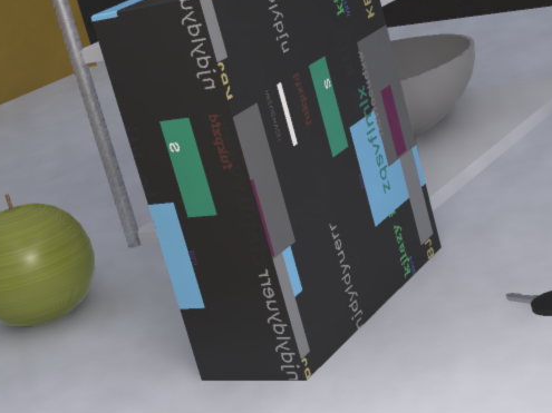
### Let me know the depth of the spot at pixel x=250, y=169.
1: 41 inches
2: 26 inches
2: 26 inches

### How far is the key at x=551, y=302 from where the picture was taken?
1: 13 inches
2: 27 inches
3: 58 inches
2: 27 inches

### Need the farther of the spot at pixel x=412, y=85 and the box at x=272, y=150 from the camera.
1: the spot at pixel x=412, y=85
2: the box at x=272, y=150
1: the spot at pixel x=412, y=85

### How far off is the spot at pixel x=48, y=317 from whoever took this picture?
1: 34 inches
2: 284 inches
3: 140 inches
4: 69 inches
1: 34 inches

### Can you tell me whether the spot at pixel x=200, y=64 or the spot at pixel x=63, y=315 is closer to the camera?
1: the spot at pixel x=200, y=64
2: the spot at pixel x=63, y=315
1: the spot at pixel x=200, y=64

